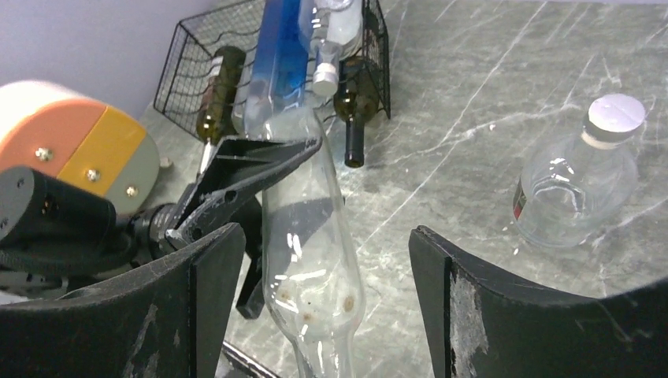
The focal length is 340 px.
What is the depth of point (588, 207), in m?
0.307
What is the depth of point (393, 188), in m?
0.527
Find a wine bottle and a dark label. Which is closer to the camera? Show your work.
Wine bottle: pixel (214, 126), depth ≈ 62.2 cm
Dark label: pixel (521, 198), depth ≈ 37.1 cm
Depths: 37.1 < 62.2
Closer: dark label
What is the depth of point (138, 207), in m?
0.669
